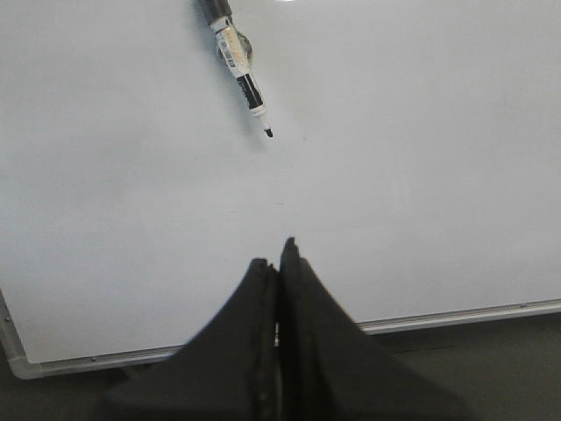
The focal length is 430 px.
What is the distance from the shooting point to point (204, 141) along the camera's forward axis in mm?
402

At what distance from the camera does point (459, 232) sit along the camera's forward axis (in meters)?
0.456

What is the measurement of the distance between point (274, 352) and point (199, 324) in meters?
0.413

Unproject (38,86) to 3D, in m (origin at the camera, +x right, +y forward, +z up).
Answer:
(-0.209, 0.372, 0.090)

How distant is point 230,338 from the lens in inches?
3.06

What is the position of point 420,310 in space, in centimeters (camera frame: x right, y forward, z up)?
(15.7, 48.9, -13.5)

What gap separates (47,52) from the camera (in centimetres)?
36.3

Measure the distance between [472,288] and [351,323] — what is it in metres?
0.453

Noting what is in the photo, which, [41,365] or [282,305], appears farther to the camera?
[41,365]

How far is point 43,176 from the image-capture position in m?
0.401

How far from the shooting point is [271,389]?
0.068 meters

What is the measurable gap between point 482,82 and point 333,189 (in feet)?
0.552

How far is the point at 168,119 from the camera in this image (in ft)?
1.287

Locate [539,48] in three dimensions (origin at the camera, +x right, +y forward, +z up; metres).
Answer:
(0.234, 0.393, 0.129)

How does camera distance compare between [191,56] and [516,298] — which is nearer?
[191,56]

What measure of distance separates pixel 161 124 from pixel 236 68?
90 millimetres

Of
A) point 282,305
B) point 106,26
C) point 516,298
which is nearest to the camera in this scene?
point 282,305

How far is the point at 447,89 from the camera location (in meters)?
0.401

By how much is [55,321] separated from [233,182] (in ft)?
0.795

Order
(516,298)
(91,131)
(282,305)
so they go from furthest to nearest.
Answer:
(516,298) > (91,131) > (282,305)

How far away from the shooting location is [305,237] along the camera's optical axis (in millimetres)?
446

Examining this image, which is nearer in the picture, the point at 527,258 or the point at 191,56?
the point at 191,56

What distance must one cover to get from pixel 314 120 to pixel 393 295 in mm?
218
